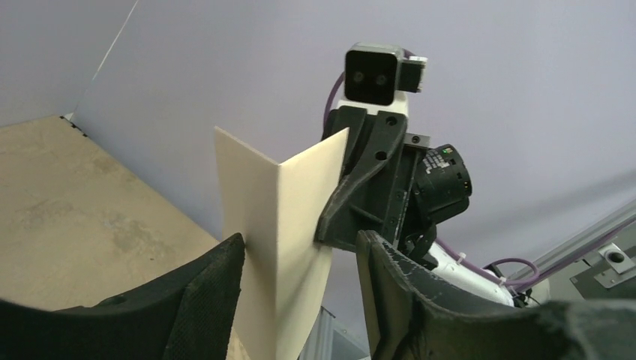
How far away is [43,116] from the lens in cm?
66.6

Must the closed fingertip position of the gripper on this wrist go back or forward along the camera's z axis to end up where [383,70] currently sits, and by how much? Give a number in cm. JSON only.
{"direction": "forward", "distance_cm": 9.8}

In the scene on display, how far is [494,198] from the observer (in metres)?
0.714

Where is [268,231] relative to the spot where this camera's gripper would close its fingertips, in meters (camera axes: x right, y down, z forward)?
(-0.013, -0.006, -0.025)

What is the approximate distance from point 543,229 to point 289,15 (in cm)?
72.3

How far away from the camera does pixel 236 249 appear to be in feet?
0.407

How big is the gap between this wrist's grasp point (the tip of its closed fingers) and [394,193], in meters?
0.094

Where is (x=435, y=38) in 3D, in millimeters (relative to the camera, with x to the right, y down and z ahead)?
(212, -272, 605)

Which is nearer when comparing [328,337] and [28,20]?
[28,20]

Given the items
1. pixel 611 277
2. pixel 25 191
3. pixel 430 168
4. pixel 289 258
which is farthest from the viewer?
pixel 611 277

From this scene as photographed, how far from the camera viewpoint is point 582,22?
22.32 inches

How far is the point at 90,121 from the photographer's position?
75.2 cm

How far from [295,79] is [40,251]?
0.528 m

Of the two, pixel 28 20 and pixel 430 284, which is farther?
pixel 28 20

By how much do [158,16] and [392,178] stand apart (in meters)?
0.667

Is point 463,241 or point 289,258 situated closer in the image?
point 289,258

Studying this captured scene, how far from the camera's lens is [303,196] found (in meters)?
0.131

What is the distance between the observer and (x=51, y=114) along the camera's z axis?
26.90 inches

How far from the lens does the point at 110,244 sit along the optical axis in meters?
0.585

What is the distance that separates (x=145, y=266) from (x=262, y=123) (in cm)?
36.7

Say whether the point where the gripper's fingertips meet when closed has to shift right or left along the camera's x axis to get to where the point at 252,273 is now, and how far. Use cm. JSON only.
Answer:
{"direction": "left", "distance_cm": 2.3}

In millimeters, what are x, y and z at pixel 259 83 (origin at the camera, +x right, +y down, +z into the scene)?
(-133, -208, 675)

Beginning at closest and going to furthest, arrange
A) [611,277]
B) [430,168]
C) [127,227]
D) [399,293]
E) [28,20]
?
[399,293], [430,168], [28,20], [127,227], [611,277]

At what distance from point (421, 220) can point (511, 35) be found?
0.483 m

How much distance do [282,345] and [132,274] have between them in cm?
54.8

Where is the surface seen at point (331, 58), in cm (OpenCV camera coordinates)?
(1.7, -24.7, 64.1)

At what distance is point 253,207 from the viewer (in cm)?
12.6
